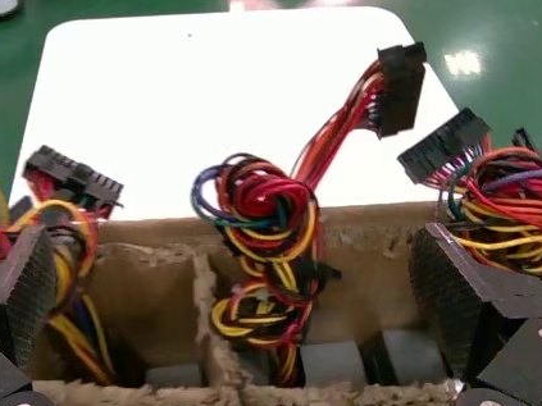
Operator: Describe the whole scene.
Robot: An open cardboard box with dividers holds bundles of colourful wires with black connectors, and grey objects sit down inside it. A plain white surface lies behind the box, with a shiny green surface beyond it. Dark gripper parts show at the left and right edges.
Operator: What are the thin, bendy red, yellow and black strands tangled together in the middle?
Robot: A bundle of electrical wires.
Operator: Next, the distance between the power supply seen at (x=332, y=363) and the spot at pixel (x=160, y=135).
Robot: 47.0 centimeters.
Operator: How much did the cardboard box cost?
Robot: I can't tell its price from the photo.
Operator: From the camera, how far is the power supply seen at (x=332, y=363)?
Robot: 32.2 centimeters.
